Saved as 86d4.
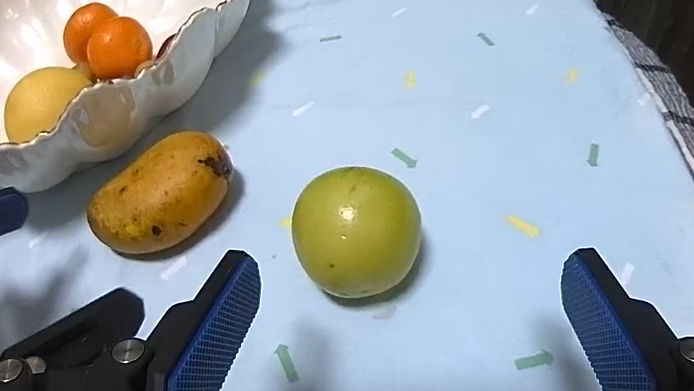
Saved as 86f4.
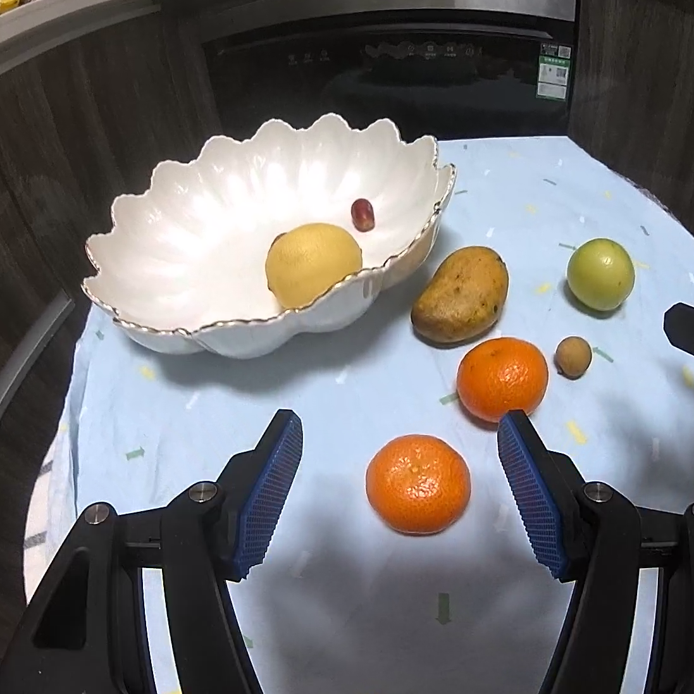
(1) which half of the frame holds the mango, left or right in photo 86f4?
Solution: Right
